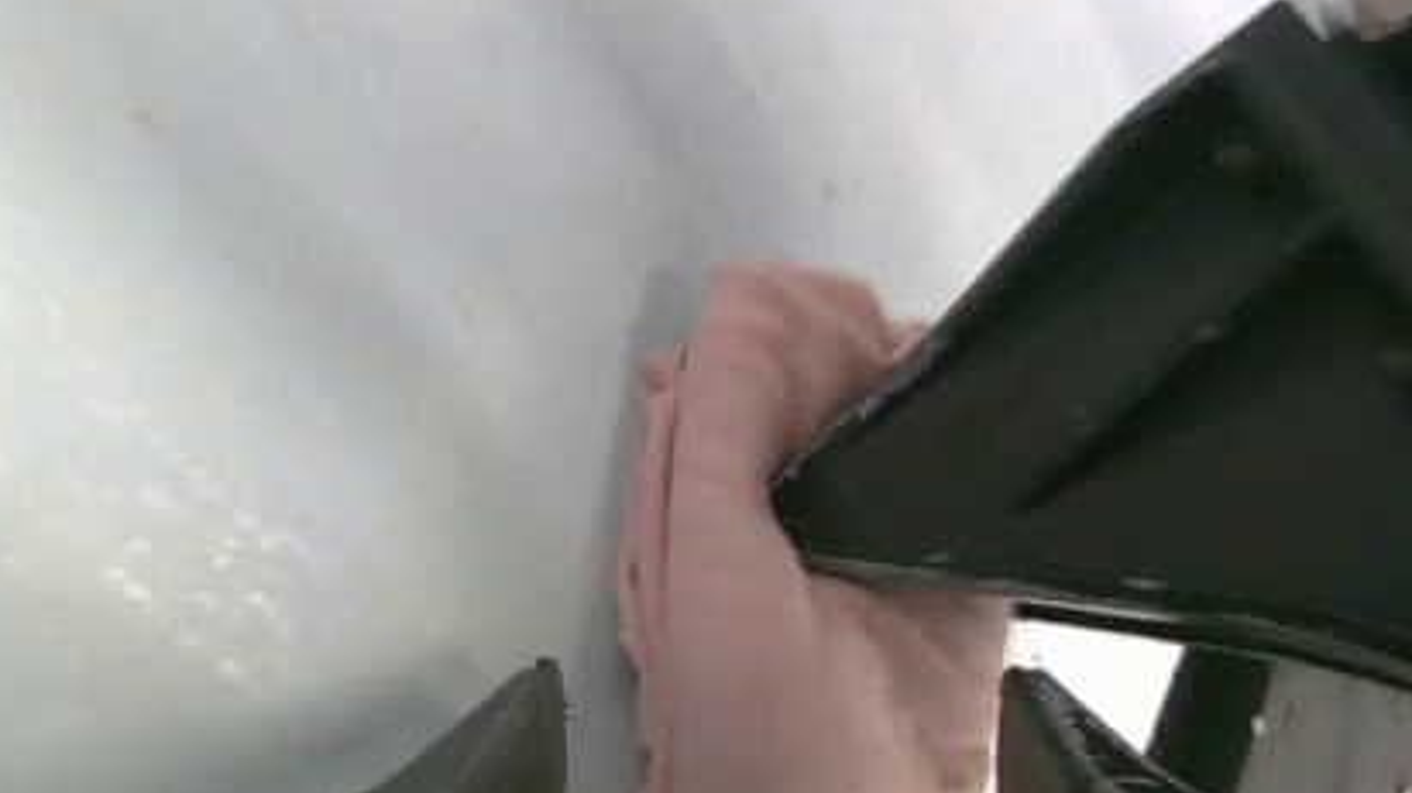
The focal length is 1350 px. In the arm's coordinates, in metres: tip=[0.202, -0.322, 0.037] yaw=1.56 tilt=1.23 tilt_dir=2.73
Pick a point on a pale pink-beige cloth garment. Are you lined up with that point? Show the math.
Pale pink-beige cloth garment: pixel (819, 715)
Spot straight below the gripper: (721, 708)
Error right in the picture ≈ 0.010 m
Error up in the picture ≈ -0.001 m
Picture right, in the arm's axes = (cos(yaw), sin(yaw)) = (cos(1.56), sin(1.56)) = (0.011, 1.000)
Picture up, in the arm's axes = (-sin(yaw), cos(yaw)) = (-1.000, 0.011)
Move = error right · picture right + error up · picture up = 0.010 · (0.011, 1.000) + (-0.001) · (-1.000, 0.011) = (0.001, 0.010) m
Goal = tip + move = (0.202, -0.322) + (0.001, 0.010) = (0.203, -0.312) m
Distance to move = √(0.001² + 0.010²) = 0.010 m
Lined up (within 0.02 m)? 0.010 < 0.02, so yes
